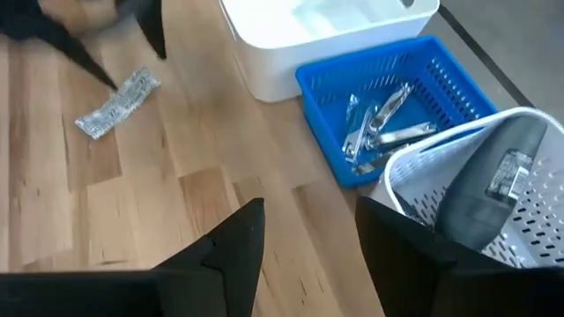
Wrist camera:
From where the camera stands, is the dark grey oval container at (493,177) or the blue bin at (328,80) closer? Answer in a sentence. Between the dark grey oval container at (493,177) and the blue bin at (328,80), the one closer to the camera is the dark grey oval container.
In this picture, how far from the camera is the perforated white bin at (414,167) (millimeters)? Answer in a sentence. Looking through the camera, the perforated white bin at (414,167) is about 219 millimeters away.
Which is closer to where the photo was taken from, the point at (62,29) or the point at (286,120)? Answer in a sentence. Of the point at (62,29) and the point at (286,120), the shallower in depth is the point at (62,29).
